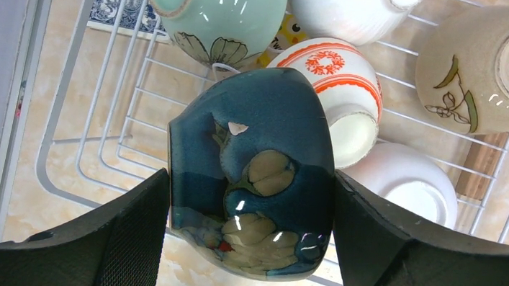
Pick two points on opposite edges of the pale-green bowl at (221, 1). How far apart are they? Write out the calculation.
True size ≈ 9.0 cm
Opposite edges: (160, 17), (284, 17)
Size in pixels = 284 − 160 = 124 px
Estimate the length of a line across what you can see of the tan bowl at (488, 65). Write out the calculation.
True size ≈ 10.7 cm
Opposite edges: (483, 7), (483, 134)
Size in pixels = 134 − 7 = 127 px
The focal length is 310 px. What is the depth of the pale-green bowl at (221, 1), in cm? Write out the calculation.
Distance = focal length × true size / size in pixels = 310 × 9.0 / 124 = 22.5 cm
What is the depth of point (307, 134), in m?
0.126
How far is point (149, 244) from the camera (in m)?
0.112
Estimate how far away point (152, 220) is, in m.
0.116
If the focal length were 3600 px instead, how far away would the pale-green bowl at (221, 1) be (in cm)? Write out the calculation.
Distance = focal length × true size / size in pixels = 3600 × 9.0 / 124 = 261.3 cm
